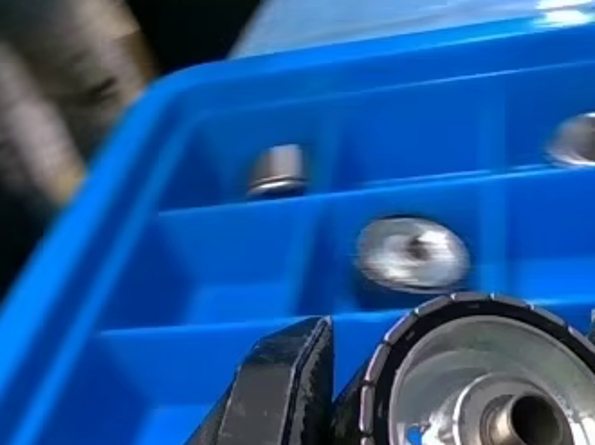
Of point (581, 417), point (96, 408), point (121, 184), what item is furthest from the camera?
point (121, 184)

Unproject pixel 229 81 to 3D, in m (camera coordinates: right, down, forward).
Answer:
(-0.021, -0.043, 0.229)

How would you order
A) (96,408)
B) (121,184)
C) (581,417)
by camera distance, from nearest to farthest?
(581,417) → (96,408) → (121,184)

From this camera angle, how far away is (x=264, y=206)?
0.199 metres

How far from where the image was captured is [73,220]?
0.647 ft

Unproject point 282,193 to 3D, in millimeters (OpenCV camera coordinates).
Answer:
(-4, -8, 213)

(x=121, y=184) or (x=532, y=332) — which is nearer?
(x=532, y=332)

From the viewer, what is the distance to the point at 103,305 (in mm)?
186

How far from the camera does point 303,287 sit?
0.622ft

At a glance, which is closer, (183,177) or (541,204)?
(541,204)

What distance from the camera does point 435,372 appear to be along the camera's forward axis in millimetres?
81

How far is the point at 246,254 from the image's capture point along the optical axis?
0.210 m

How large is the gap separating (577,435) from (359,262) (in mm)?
111

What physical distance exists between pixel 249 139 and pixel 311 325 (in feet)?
0.506

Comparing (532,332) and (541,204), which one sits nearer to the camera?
(532,332)

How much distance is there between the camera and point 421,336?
8.3 cm

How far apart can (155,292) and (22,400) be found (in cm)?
5.2

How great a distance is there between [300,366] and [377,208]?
0.117 meters

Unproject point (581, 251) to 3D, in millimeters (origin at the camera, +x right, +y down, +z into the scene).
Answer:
(76, 8, 185)

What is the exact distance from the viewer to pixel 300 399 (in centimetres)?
7.4

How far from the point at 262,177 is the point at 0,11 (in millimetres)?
980

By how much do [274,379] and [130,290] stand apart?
12.6 cm

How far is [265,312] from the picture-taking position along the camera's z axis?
203mm
